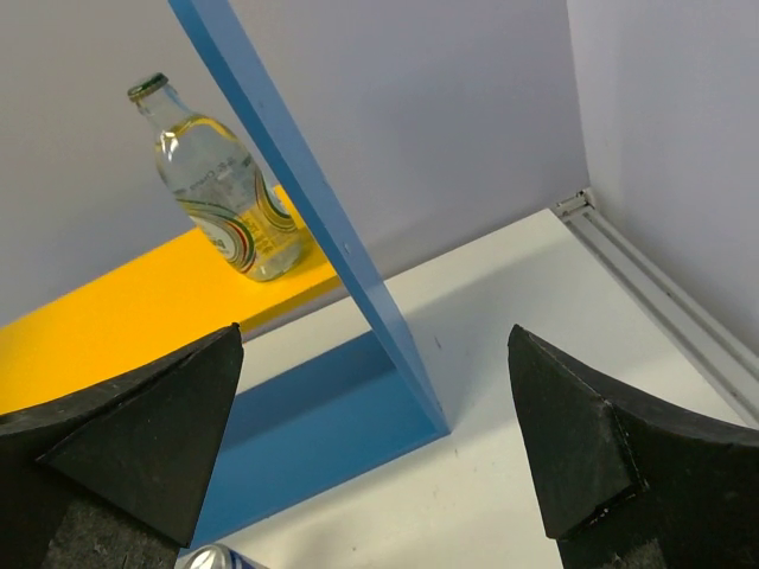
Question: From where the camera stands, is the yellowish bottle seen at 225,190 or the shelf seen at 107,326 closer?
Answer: the yellowish bottle

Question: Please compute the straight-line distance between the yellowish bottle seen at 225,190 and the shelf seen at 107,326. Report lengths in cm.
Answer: around 21.8 cm

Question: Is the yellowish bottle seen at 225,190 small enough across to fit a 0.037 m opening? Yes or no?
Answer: no

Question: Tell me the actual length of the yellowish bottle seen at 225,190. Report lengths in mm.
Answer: around 168 mm

